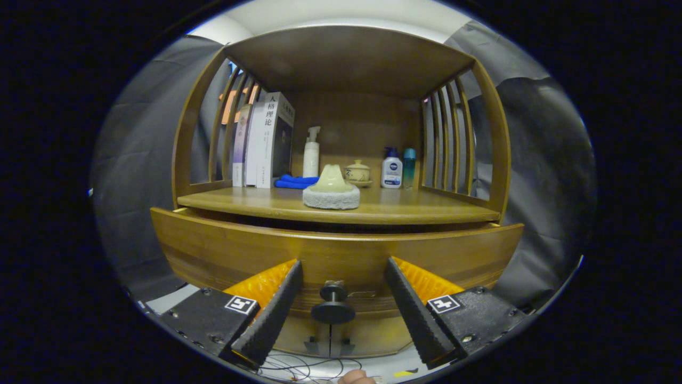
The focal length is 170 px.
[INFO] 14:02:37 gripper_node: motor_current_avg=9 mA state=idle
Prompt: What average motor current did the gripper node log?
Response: The gripper node logged an average motor current of 9 mA.

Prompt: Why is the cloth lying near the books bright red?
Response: It isn't red; it's bright blue.

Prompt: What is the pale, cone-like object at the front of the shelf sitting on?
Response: A rough, whitish round base

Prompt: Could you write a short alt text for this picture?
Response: A fisheye view of a robot gripper facing a wooden cabinet with books and bottles on its shelf.

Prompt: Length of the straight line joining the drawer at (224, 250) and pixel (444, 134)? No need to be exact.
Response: 51 cm.

